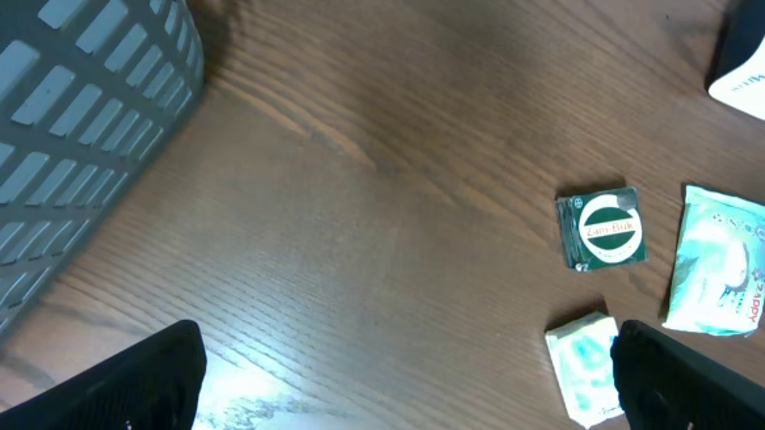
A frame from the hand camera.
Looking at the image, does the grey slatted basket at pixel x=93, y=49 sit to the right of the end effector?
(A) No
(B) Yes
(A) No
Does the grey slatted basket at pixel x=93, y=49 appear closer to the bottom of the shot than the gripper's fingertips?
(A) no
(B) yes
(A) no
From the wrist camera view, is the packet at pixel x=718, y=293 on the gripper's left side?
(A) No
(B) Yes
(A) No
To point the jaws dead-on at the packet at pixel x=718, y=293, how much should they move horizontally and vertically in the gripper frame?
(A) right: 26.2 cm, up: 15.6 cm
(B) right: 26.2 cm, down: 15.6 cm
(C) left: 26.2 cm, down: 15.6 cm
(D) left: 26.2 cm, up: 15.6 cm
(B) right: 26.2 cm, down: 15.6 cm
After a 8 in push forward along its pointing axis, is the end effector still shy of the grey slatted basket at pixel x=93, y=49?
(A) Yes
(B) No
(B) No
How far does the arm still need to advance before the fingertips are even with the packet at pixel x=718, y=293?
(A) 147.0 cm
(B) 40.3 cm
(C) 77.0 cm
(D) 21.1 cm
(D) 21.1 cm
